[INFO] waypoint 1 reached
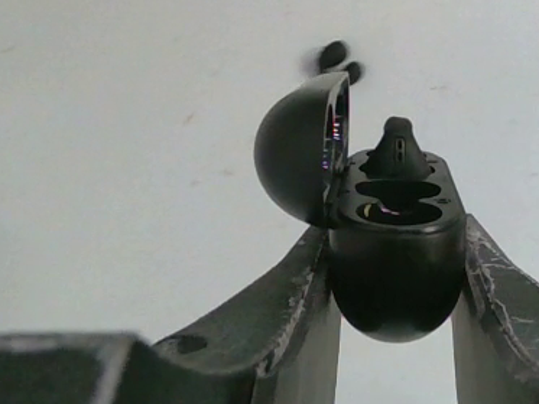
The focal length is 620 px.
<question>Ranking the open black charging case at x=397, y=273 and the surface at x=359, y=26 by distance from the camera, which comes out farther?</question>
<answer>the surface at x=359, y=26</answer>
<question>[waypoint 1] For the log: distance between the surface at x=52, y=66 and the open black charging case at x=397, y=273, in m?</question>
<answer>approx. 0.316m</answer>
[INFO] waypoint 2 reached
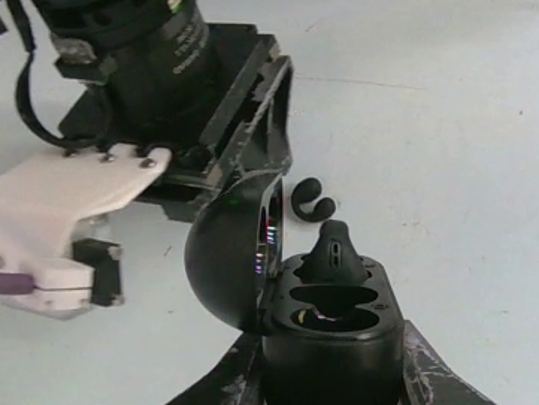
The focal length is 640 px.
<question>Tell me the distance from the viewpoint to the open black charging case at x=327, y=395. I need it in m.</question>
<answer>approx. 0.100m</answer>
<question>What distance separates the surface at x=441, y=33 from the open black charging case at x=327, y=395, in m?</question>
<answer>approx. 0.374m</answer>
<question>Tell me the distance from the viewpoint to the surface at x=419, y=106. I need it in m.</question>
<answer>approx. 0.405m</answer>
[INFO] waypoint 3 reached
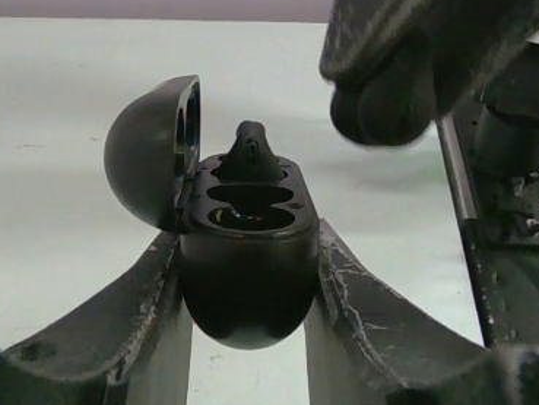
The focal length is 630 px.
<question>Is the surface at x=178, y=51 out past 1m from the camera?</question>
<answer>no</answer>
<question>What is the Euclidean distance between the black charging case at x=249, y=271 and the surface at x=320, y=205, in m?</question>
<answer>approx. 0.437m</answer>
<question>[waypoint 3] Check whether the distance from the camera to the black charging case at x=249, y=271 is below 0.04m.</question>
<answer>no</answer>
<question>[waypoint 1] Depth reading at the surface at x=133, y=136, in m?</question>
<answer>approx. 0.358m</answer>
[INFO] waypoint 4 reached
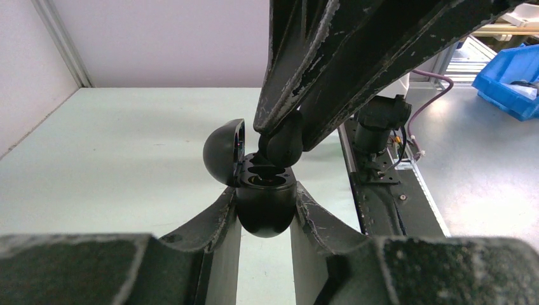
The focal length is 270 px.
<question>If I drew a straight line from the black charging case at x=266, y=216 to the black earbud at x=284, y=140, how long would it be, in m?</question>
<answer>approx. 0.029m</answer>
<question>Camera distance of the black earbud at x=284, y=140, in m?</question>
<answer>approx. 0.099m</answer>
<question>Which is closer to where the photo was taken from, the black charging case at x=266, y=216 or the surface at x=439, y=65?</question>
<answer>the black charging case at x=266, y=216</answer>
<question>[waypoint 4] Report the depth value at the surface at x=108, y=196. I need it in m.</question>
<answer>approx. 0.485m</answer>
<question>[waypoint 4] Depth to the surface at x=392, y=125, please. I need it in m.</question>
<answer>approx. 0.466m</answer>
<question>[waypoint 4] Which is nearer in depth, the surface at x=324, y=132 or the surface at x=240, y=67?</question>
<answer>the surface at x=324, y=132</answer>
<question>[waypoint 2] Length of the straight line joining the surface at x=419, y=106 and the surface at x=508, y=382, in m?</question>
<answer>approx. 0.179m</answer>
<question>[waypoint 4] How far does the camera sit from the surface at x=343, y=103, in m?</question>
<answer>approx. 0.095m</answer>
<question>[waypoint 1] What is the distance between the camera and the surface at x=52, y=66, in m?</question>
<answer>approx. 0.372m</answer>
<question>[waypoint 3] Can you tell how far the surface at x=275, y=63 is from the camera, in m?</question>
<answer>approx. 0.691m</answer>
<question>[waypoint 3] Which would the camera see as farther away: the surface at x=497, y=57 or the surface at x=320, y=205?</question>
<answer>the surface at x=320, y=205</answer>
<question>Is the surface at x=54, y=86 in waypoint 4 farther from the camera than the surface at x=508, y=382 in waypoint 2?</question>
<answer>yes</answer>
